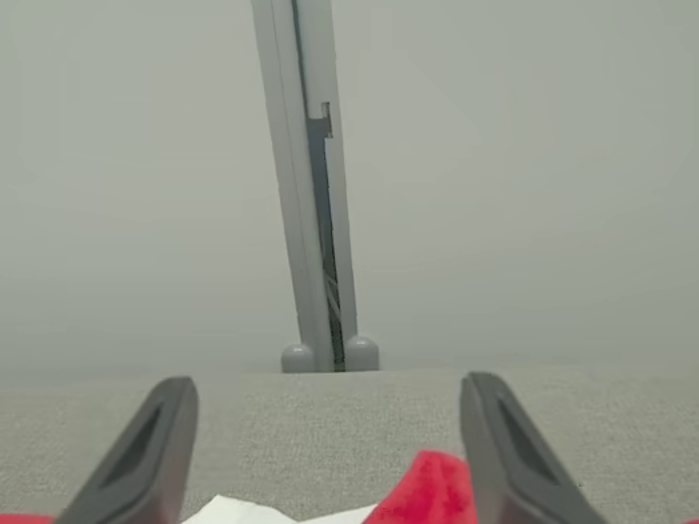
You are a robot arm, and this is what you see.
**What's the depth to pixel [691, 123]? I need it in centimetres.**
The estimated depth of pixel [691, 123] from the camera is 64.7 centimeters.

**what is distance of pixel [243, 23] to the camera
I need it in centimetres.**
The depth at pixel [243, 23] is 63.8 centimeters.

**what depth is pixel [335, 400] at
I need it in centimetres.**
From the lens, pixel [335, 400] is about 40.5 centimeters away.

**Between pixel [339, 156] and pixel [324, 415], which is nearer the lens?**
Weighing pixel [324, 415] against pixel [339, 156] for camera distance, the nearer is pixel [324, 415].

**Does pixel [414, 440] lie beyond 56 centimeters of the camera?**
no

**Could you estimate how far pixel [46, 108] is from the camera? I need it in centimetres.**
In this image, the depth of pixel [46, 108] is roughly 67.5 centimeters.

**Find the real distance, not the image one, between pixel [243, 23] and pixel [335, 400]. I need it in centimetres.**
The actual distance between pixel [243, 23] and pixel [335, 400] is close to 39.8 centimeters.

